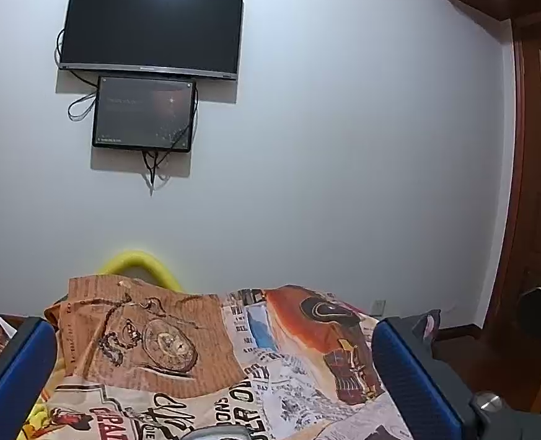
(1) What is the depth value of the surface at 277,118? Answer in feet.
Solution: 5.2 ft
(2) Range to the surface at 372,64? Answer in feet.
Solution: 5.5 ft
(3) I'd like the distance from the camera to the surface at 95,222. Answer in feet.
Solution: 4.7 ft
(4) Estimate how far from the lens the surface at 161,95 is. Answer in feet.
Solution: 4.5 ft
